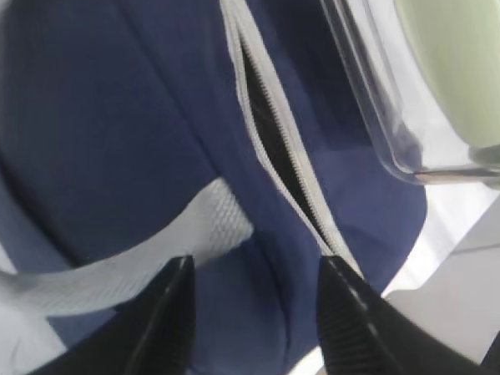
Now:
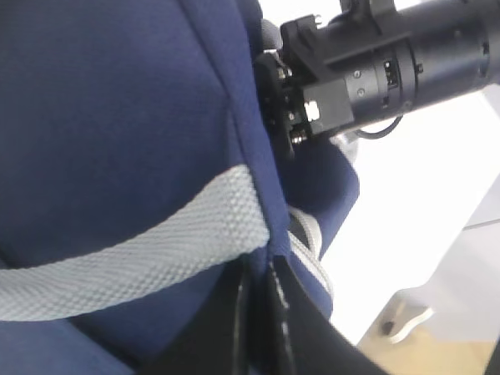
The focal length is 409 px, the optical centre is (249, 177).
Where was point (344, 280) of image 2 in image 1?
hidden
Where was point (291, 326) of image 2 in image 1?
on the gripper
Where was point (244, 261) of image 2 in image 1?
on the gripper
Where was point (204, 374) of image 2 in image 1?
on the gripper
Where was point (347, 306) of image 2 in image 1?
hidden
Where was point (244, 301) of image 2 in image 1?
on the gripper
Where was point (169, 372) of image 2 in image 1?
on the gripper
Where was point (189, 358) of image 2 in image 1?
on the gripper
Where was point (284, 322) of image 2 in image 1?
on the gripper
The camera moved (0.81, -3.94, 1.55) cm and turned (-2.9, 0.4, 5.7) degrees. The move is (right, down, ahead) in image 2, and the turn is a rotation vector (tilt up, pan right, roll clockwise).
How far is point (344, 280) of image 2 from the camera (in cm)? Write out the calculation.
In image 1: hidden, so can't triangulate
Depth by eye ≈ 46.9 cm
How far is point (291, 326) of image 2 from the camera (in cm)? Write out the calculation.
In image 1: it moves with the camera, so can't triangulate
Depth by eye ≈ 8.0 cm
